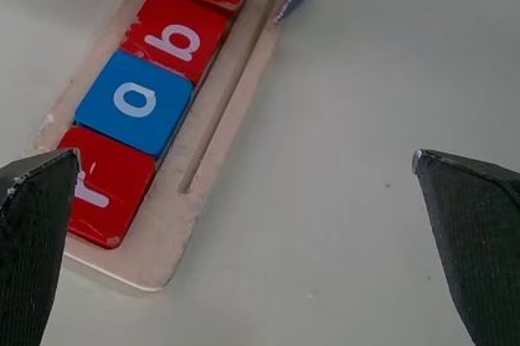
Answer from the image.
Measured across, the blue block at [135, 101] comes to 3 cm.
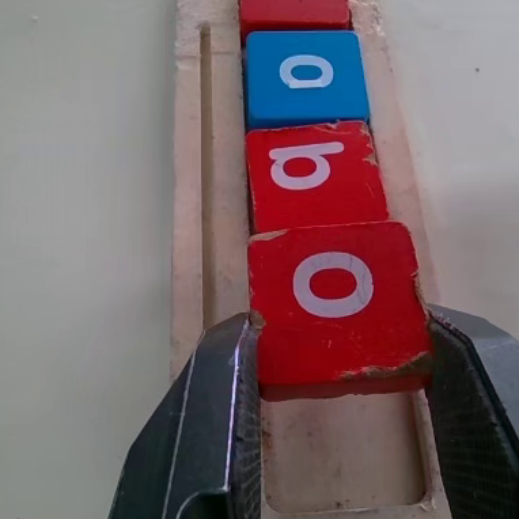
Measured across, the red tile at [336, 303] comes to 3 cm.
